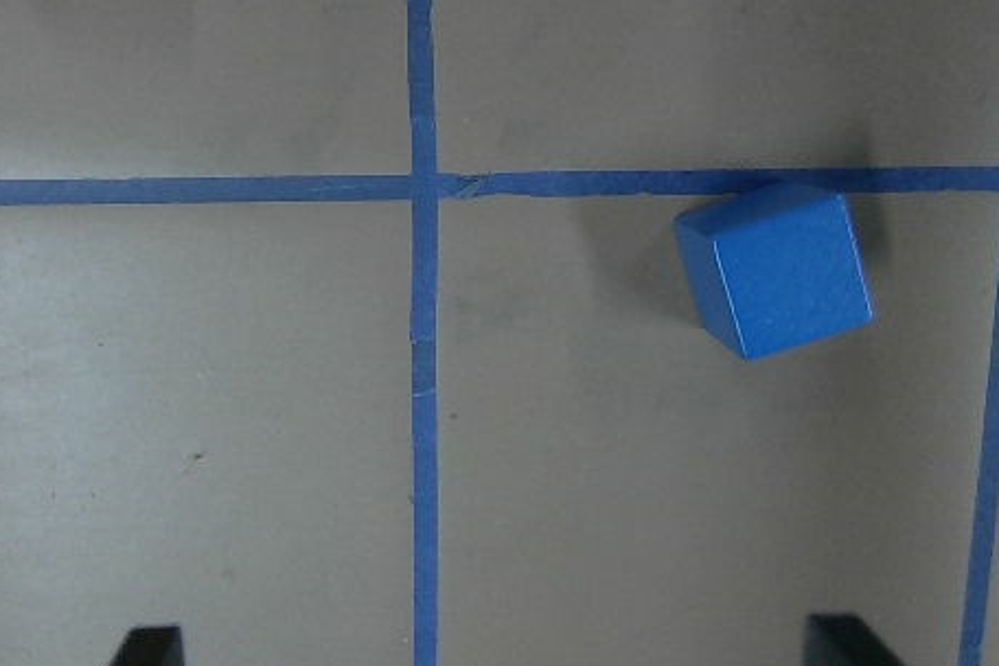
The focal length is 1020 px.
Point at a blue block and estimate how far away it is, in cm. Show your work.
Position in the image: (770, 255)
Opposite edges: (693, 293), (854, 244)
Apparent span = √((854 − 693)² + (293 − 244)²) = 168 px
True span ≈ 6.2 cm
Distance from the camera = focal length × true span / apparent span = 1020 × 6.2 / 168 = 37.6 cm
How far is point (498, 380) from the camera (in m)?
0.413
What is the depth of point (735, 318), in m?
0.357
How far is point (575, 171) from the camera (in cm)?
39.8
